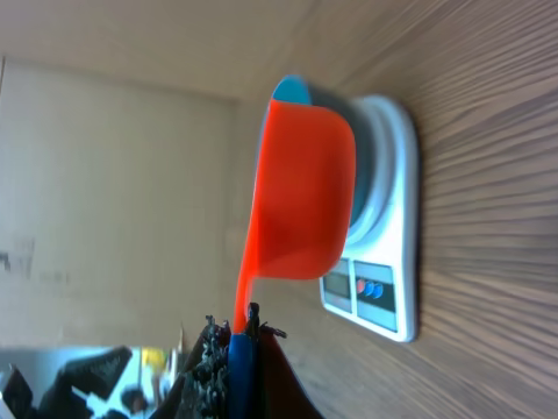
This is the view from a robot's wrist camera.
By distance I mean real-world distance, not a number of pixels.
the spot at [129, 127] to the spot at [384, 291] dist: 0.923 meters
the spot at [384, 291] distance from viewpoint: 0.330 meters
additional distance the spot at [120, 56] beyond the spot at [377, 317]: 0.515 meters
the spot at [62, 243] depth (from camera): 0.990 meters
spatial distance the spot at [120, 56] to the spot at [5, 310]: 0.732 meters
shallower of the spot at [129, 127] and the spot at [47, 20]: The spot at [47, 20]
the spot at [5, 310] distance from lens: 0.951 meters
